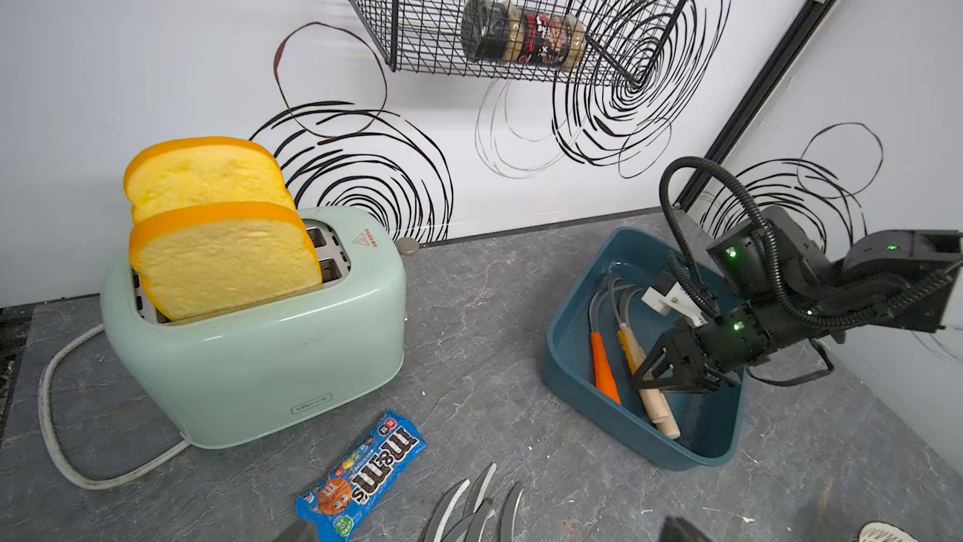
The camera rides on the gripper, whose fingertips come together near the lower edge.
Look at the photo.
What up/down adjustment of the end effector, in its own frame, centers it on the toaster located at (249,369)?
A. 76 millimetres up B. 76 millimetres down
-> B
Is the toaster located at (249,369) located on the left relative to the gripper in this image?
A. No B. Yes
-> B
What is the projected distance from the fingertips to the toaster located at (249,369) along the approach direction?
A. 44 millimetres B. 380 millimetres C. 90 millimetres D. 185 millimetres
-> D
